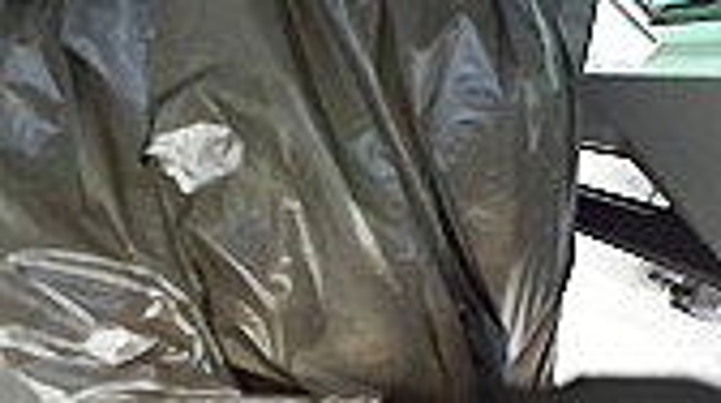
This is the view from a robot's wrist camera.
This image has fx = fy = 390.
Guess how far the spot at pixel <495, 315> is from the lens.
about 141mm

